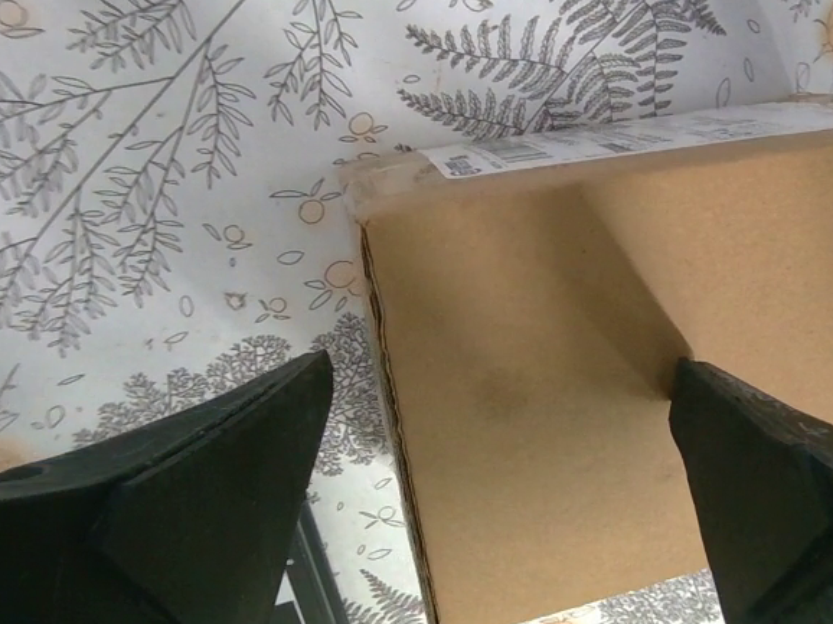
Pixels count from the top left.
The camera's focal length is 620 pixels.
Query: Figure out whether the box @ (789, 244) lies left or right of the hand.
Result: right
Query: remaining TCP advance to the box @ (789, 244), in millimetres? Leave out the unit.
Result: 22
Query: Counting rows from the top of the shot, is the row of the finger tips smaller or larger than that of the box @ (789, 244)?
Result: larger
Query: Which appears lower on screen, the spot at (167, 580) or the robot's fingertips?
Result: the spot at (167, 580)
